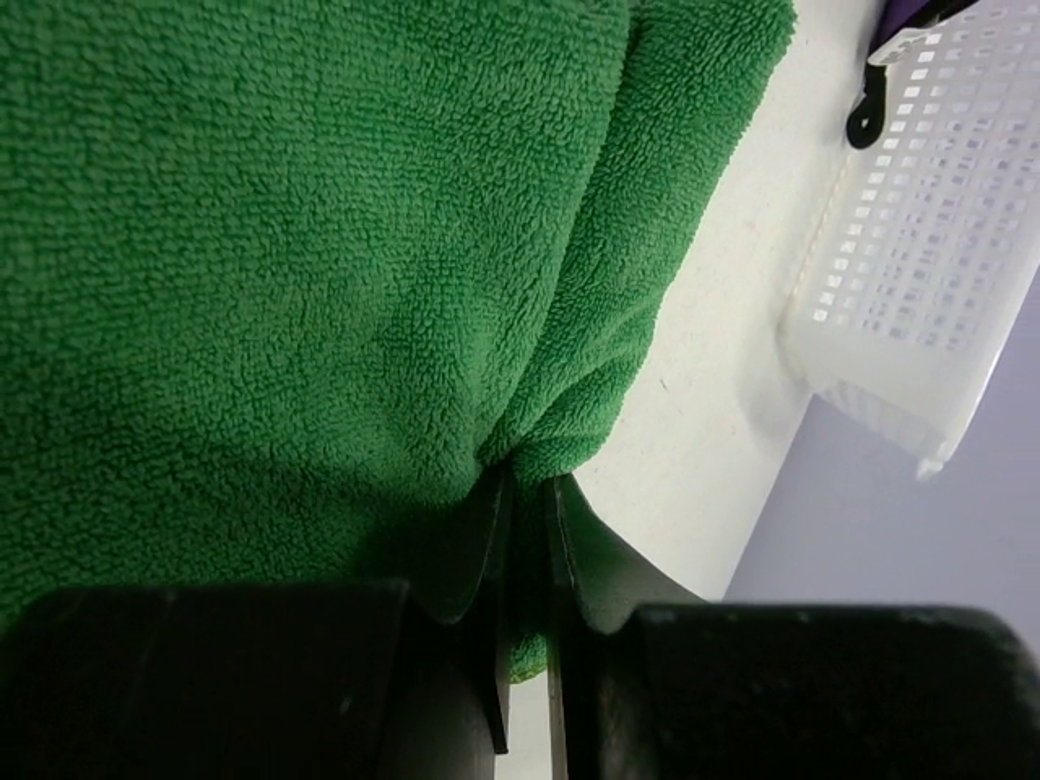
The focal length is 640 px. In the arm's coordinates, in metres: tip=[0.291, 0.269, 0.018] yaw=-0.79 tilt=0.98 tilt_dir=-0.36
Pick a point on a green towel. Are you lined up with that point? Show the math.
Green towel: at (345, 255)
Spot straight below the gripper: (527, 477)
Offset right in the image ≈ -0.047 m
Offset up in the image ≈ 0.065 m
Image right, in the arm's axes = (cos(yaw), sin(yaw)) = (cos(-0.79), sin(-0.79)) = (0.704, -0.710)
Image up, in the arm's axes = (-sin(yaw), cos(yaw)) = (0.710, 0.704)
Move = offset right · image right + offset up · image up = -0.047 · (0.704, -0.710) + 0.065 · (0.710, 0.704) = (0.013, 0.079) m
Target = tip + move = (0.291, 0.269) + (0.013, 0.079) = (0.304, 0.348) m
Distance to move = √(0.013² + 0.079²) = 0.080 m
Lined up (within 0.02 m)? 0.080 ≥ 0.02, so no
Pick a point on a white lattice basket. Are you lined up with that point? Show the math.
White lattice basket: at (918, 272)
Spot straight below the gripper: (527, 477)
Offset right in the image ≈ 0.280 m
Offset up in the image ≈ -0.017 m (measured in the arm's xy plane; from this camera angle, the point appears above the landing spot)
Image right, in the arm's axes = (cos(yaw), sin(yaw)) = (cos(-0.79), sin(-0.79)) = (0.704, -0.710)
Image up, in the arm's axes = (-sin(yaw), cos(yaw)) = (0.710, 0.704)
Move = offset right · image right + offset up · image up = 0.280 · (0.704, -0.710) + (-0.017) · (0.710, 0.704) = (0.185, -0.211) m
Target = tip + move = (0.291, 0.269) + (0.185, -0.211) = (0.476, 0.058) m
Distance to move = √(0.185² + (-0.211)²) = 0.281 m
Lined up (within 0.02 m)? 0.281 ≥ 0.02, so no
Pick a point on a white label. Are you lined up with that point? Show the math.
White label: at (889, 52)
Spot straight below the gripper: (527, 477)
Offset right in the image ≈ 0.294 m
Offset up in the image ≈ 0.083 m
Image right, in the arm's axes = (cos(yaw), sin(yaw)) = (cos(-0.79), sin(-0.79)) = (0.704, -0.710)
Image up, in the arm's axes = (-sin(yaw), cos(yaw)) = (0.710, 0.704)
Move = offset right · image right + offset up · image up = 0.294 · (0.704, -0.710) + 0.083 · (0.710, 0.704) = (0.266, -0.150) m
Target = tip + move = (0.291, 0.269) + (0.266, -0.150) = (0.557, 0.119) m
Distance to move = √(0.266² + (-0.150)²) = 0.305 m
Lined up (within 0.02 m)? 0.305 ≥ 0.02, so no
